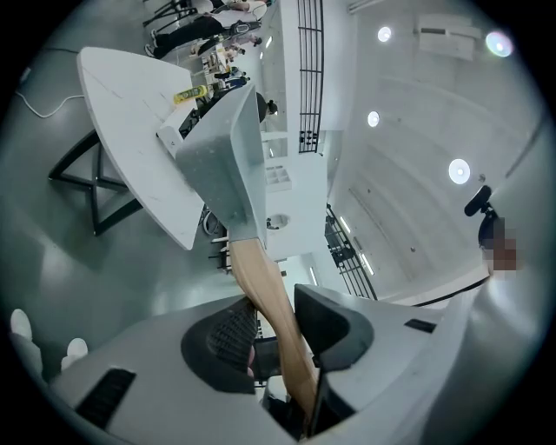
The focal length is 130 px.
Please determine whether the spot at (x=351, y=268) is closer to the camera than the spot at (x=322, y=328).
Nope.
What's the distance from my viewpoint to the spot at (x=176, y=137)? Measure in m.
Maybe 0.33 metres.
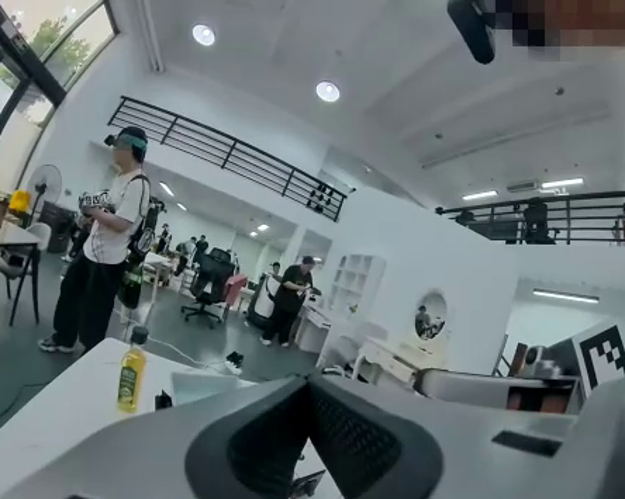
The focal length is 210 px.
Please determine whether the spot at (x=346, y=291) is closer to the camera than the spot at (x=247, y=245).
Yep.
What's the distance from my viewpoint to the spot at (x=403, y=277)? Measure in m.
Maybe 2.79 metres.
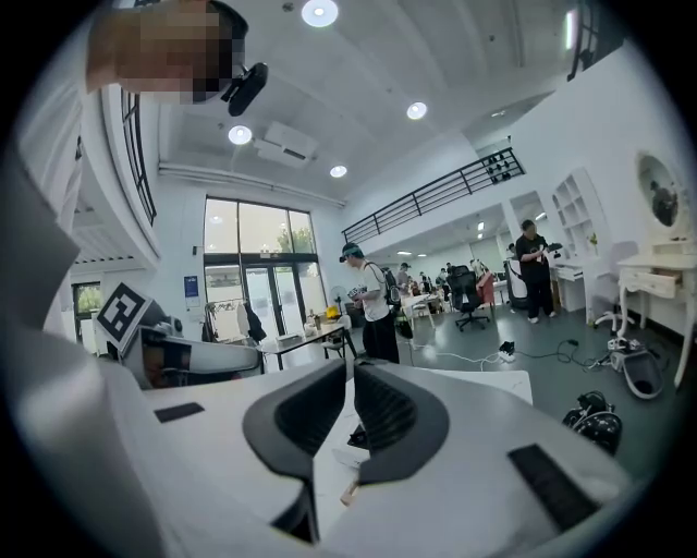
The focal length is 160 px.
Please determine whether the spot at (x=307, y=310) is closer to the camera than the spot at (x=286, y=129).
Nope.
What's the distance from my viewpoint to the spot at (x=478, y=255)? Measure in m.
Maybe 4.25 metres.
